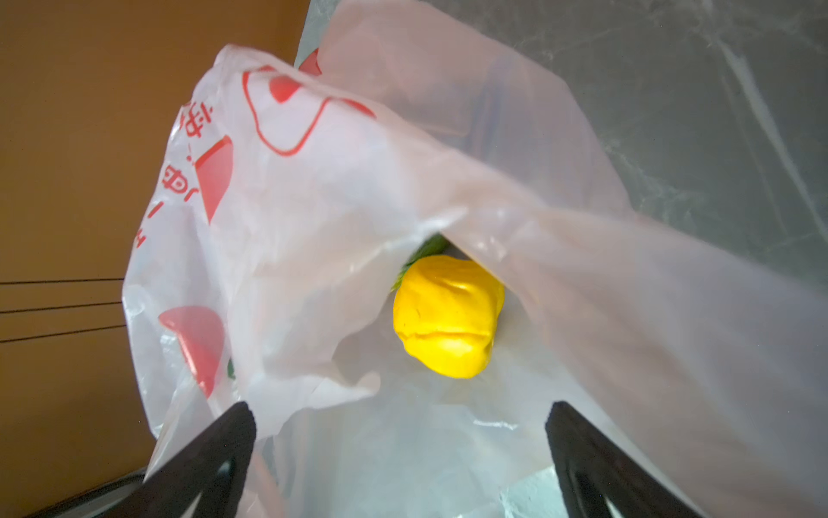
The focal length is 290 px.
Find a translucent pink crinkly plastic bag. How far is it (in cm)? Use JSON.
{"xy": [705, 342], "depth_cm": 15.3}
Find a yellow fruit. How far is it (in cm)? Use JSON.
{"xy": [450, 295], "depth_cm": 17.1}
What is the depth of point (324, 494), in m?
0.325
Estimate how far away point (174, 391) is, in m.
0.189
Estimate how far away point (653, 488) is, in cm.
6.1
